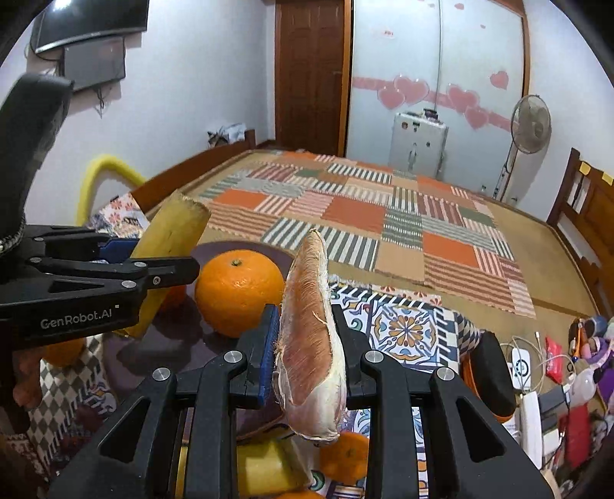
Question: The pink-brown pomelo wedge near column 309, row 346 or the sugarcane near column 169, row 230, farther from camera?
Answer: The sugarcane

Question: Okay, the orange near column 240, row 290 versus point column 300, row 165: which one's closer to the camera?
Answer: The orange near column 240, row 290

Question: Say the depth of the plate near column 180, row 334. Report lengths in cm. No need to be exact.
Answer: 17 centimeters

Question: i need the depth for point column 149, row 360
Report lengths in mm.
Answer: 147 millimeters

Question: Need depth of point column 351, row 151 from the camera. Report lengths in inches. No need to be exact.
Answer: 74 inches

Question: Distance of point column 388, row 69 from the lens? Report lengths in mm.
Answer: 1327 millimeters

